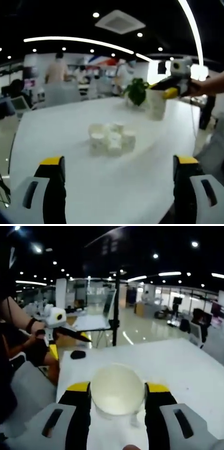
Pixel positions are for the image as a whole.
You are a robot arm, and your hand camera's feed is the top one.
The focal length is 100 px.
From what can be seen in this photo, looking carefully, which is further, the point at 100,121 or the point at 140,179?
the point at 100,121

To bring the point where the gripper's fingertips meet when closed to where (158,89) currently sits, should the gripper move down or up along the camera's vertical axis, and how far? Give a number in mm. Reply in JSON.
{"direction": "up", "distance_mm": 130}

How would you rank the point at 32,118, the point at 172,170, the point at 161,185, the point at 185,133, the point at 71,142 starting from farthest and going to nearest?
the point at 32,118
the point at 185,133
the point at 71,142
the point at 172,170
the point at 161,185

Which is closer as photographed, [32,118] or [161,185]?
[161,185]

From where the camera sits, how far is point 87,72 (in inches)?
196.93

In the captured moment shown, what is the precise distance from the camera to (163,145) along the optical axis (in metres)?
0.432

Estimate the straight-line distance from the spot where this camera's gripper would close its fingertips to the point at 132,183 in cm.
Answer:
21.7

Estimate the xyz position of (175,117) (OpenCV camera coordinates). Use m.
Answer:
(0.610, 0.048, 0.822)

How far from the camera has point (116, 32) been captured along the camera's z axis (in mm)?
2157

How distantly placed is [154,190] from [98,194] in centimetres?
16.7

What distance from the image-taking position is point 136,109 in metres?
0.962

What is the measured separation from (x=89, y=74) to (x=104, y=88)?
302.6 cm

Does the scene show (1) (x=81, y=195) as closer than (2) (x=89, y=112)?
Yes

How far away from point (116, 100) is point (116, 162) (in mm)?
1076

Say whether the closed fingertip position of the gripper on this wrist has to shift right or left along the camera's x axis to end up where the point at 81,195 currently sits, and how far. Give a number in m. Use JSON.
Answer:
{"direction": "left", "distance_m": 0.094}

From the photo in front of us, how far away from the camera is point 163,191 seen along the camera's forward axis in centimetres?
20.0

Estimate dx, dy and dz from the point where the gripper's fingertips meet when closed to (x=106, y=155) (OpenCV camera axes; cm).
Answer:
(-2.6, 11.9, 25.0)

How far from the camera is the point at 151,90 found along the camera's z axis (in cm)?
25.5

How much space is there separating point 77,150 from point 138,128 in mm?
386

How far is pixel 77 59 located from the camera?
452.8cm

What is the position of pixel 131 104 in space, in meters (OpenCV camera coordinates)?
(0.209, -0.082, 1.035)

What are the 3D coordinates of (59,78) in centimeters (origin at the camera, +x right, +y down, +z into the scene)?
(-121.4, -78.2, 197.0)

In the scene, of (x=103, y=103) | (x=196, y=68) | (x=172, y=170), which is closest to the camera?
(x=172, y=170)

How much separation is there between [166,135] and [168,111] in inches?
23.28

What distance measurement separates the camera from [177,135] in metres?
0.511

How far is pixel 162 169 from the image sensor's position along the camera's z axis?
0.291 metres

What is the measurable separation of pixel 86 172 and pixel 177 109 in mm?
1316
